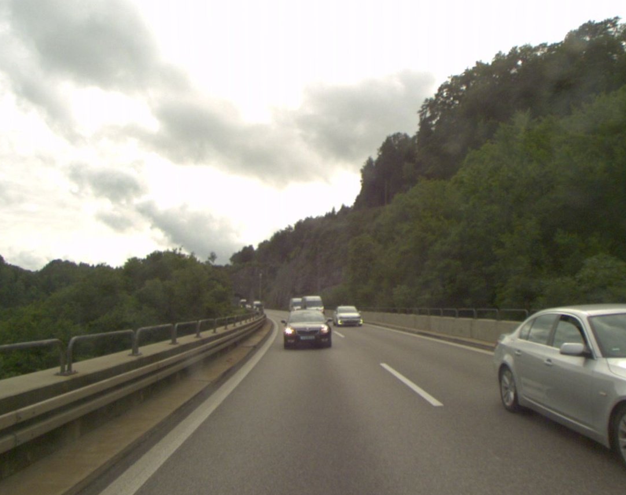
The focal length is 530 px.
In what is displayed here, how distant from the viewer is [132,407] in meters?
7.50

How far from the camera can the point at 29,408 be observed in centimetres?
482

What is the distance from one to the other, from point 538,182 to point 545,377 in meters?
28.8

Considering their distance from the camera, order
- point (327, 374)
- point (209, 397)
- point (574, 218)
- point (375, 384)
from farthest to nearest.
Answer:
point (574, 218)
point (327, 374)
point (375, 384)
point (209, 397)

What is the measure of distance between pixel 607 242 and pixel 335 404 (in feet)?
80.1

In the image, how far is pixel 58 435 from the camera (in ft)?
16.4

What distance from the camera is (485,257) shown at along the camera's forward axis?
110 ft

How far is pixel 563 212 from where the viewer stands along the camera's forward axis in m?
28.8

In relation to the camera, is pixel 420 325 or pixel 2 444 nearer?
pixel 2 444

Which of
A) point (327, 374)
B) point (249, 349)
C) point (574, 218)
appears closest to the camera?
point (327, 374)

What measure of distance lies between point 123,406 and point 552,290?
59.2ft

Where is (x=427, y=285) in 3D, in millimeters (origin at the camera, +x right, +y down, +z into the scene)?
(8358, 2887, 38316)

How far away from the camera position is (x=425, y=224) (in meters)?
45.0

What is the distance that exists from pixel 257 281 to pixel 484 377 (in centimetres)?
4079

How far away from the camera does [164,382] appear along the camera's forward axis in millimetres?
8478

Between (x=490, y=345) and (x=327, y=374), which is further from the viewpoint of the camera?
(x=327, y=374)

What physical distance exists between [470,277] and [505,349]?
95.1 ft

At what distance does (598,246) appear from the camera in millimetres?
24027

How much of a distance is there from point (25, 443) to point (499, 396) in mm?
5879

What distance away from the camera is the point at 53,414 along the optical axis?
4.93 m

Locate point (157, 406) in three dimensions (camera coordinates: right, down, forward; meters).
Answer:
(-2.50, 2.58, 8.27)

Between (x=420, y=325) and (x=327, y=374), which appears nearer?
(x=327, y=374)

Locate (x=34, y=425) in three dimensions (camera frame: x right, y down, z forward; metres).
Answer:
(-2.47, 1.59, 4.57)
